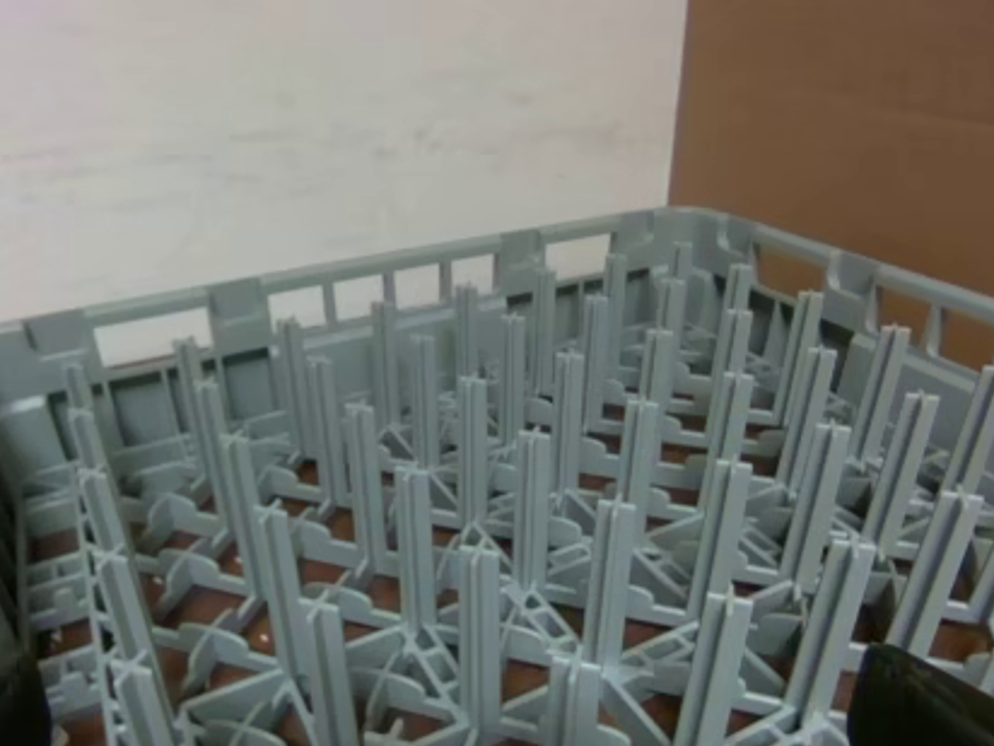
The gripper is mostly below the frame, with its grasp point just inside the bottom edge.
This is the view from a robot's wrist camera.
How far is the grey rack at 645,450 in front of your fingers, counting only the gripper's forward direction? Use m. 0.264 m forward.
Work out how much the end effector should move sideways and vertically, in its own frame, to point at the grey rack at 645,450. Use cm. Move the gripper 8.9 cm right and 9.2 cm down.
